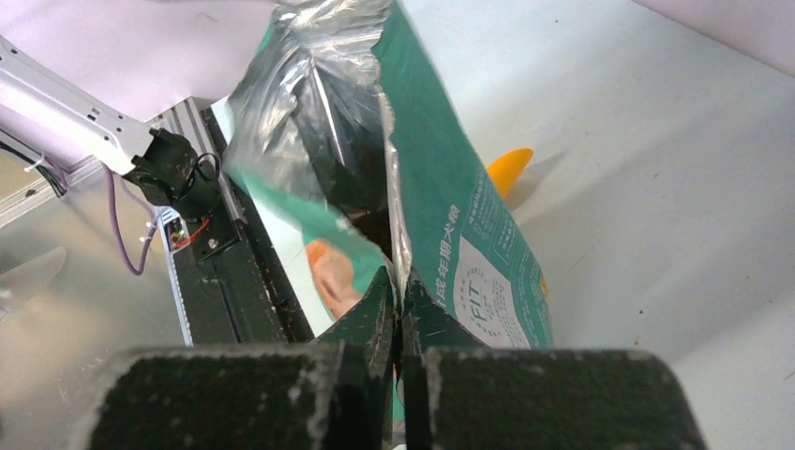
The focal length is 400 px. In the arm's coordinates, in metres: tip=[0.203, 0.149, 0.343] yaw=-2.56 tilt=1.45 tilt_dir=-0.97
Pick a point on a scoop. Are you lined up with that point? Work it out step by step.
Scoop: at (507, 170)
Where the gripper would land if lowered vertically: (464, 406)
Error right in the image: about 0.079 m
Error up in the image: about 0.256 m
Image right, in the arm's axes = (cos(yaw), sin(yaw)) = (cos(-2.56), sin(-2.56)) = (-0.836, -0.549)
Image up, in the arm's axes = (-sin(yaw), cos(yaw)) = (0.549, -0.836)
Move = error right * image right + error up * image up = 0.079 * (-0.836, -0.549) + 0.256 * (0.549, -0.836) = (0.075, -0.257) m
Target = tip + move = (0.203, 0.149) + (0.075, -0.257) = (0.278, -0.108) m
Length of the move = sqrt(0.075^2 + (-0.257)^2) = 0.268 m
Lined up (within 0.02 m)? 0.268 >= 0.02, so no
